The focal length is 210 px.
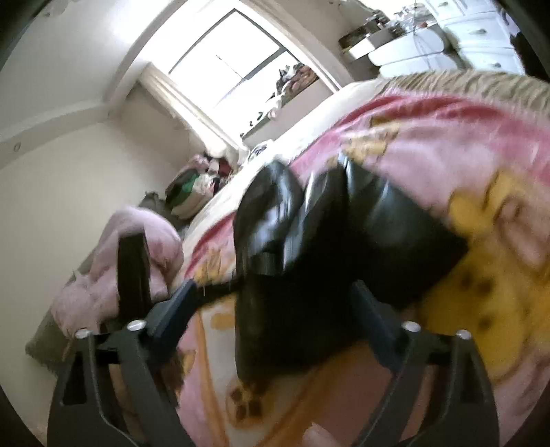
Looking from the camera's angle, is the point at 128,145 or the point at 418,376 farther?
the point at 128,145

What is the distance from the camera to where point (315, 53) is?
1.902 m

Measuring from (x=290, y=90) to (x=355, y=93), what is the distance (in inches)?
73.11

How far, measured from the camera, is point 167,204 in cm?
220.8

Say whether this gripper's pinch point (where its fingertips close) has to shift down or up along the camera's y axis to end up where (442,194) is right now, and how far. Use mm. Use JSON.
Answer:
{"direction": "up", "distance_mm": 72}

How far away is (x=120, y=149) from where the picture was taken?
2287 mm

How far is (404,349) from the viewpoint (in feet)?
0.178

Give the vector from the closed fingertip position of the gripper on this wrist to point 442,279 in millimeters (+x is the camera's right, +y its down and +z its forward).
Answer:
(144, 9, 5)

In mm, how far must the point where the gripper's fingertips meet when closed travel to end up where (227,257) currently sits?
470

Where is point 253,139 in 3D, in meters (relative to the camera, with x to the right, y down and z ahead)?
(-0.284, -1.206, 2.761)

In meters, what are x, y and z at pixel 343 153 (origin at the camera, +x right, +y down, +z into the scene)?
(0.168, -0.175, 0.471)

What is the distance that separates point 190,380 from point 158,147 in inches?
132.08

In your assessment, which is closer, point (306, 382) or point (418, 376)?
point (418, 376)

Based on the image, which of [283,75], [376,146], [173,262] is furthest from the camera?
[283,75]

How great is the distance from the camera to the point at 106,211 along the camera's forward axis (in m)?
1.794

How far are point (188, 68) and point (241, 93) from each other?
3.494ft

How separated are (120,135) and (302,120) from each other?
9.063 feet

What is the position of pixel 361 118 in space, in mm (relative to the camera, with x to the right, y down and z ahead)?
(247, -301, 499)

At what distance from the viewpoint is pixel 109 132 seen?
7.232 ft

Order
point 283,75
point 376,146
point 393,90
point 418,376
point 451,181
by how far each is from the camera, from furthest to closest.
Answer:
point 283,75 > point 393,90 > point 376,146 > point 451,181 > point 418,376

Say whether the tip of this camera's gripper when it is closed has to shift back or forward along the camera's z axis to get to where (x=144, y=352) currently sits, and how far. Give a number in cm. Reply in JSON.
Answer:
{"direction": "back", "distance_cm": 7.4}

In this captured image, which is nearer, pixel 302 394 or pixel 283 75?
pixel 302 394

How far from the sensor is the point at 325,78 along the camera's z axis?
2.119 meters

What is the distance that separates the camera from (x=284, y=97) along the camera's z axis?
2430 mm

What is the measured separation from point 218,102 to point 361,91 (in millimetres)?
2792

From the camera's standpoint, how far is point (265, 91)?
264.5 cm

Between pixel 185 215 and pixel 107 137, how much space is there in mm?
1859
